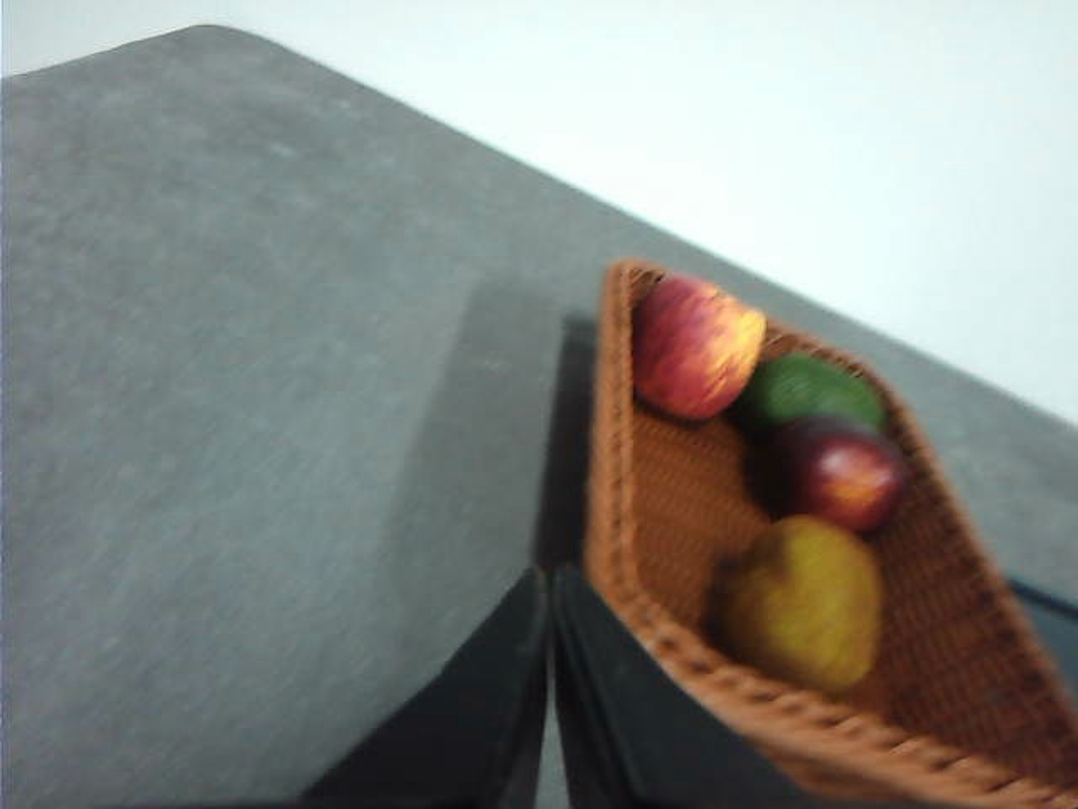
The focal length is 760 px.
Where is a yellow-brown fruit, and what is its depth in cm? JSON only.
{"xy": [807, 600], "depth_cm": 27.3}
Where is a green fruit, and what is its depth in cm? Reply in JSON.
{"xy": [812, 393], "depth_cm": 41.3}
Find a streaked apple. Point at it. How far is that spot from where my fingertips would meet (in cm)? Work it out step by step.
Where the fingertips would meet: at (558, 589), depth ≈ 12.3 cm
Streaked apple: at (694, 346), depth ≈ 38.5 cm
Ahead = object depth - fingertip depth = 38.5 - 12.3 = 26.2 cm
Right of the fingertips ≈ 7.1 cm
Down from the fingertips ≈ -5.9 cm
Total distance = √(ahead² + right² + down²) = √(26.2² + 7.1² + (-5.9)²) = 27.8 cm
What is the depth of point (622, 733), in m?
0.076
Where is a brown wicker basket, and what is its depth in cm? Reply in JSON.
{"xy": [674, 508], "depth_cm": 36.0}
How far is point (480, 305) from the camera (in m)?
0.453
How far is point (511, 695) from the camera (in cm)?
8.5
